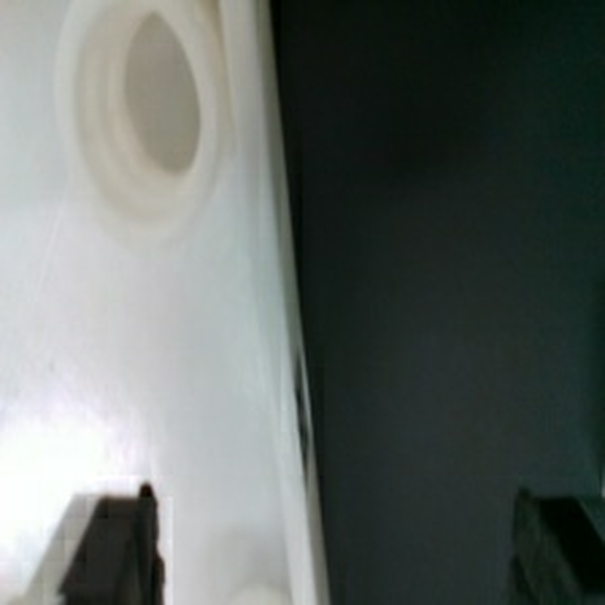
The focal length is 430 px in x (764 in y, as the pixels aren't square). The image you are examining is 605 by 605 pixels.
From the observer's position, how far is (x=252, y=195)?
4.77 inches

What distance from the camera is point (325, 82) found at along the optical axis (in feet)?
0.380

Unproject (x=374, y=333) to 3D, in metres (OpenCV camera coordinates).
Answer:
(0.021, 0.006, 0.132)

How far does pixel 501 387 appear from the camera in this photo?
136 millimetres

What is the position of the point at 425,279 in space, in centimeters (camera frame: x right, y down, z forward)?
(3.5, -0.3, 12.8)

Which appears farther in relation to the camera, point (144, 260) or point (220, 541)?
point (220, 541)

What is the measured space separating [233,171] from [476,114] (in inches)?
2.65

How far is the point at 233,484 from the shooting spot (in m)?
0.142

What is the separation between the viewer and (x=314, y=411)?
13.8 centimetres

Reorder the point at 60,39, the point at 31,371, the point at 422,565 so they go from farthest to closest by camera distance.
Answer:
the point at 422,565
the point at 31,371
the point at 60,39

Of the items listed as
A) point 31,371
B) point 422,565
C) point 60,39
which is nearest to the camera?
point 60,39

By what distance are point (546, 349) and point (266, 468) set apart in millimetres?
91

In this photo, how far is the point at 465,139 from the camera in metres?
0.118

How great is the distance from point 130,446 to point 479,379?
113 millimetres

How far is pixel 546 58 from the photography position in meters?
0.114

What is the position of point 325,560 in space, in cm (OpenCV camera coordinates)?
(0.7, 5.3, 15.2)

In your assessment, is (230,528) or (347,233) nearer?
(347,233)

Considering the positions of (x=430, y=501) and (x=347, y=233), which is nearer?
(x=347, y=233)

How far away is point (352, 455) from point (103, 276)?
0.083m

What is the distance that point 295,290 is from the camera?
0.422 ft

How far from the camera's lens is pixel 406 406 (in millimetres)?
138

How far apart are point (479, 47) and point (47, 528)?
162mm

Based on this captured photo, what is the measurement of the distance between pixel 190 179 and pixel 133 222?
0.053 ft
